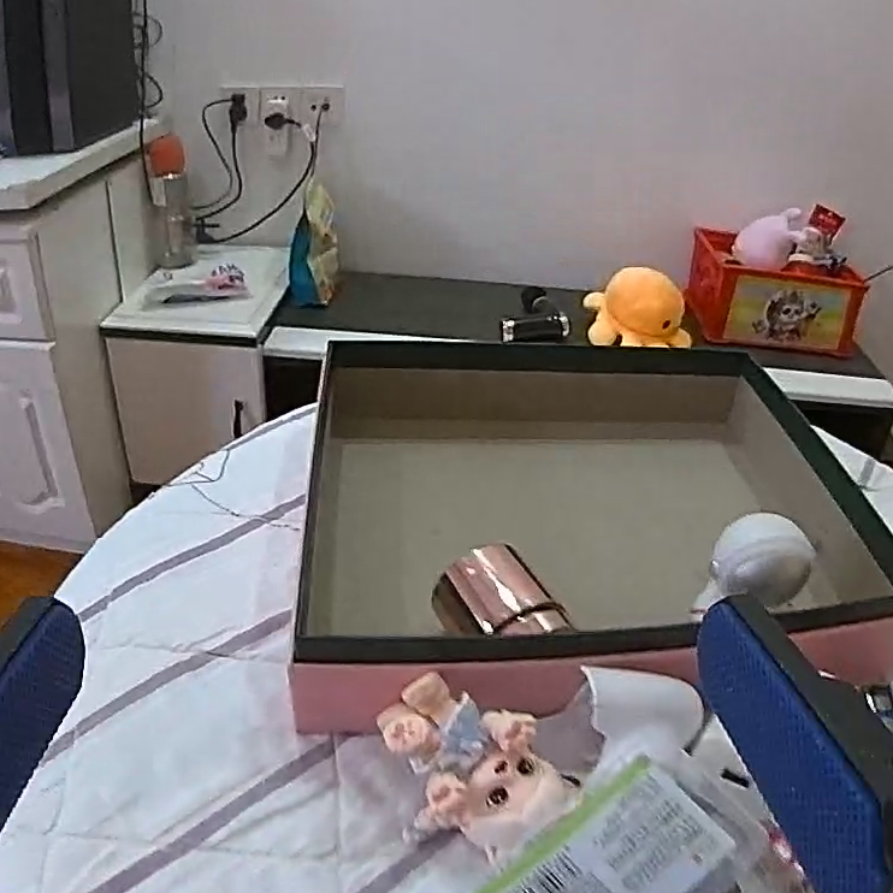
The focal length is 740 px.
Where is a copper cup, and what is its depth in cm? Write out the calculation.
Location: (497, 592)
Opposite edges: (433, 592), (545, 589)
Apparent span = √((545 - 433)² + (592 - 589)²) = 112 px
True span ≈ 4.7 cm
Distance from the camera = focal length × true span / apparent span = 740 × 4.7 / 112 = 31.1 cm
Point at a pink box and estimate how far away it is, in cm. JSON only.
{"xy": [859, 639], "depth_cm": 26.4}
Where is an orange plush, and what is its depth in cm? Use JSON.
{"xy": [633, 306], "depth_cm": 121.7}
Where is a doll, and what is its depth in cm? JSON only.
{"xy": [479, 769], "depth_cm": 23.3}
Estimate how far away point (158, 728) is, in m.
0.27
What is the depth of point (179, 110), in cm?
142.4
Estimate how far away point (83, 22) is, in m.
1.10
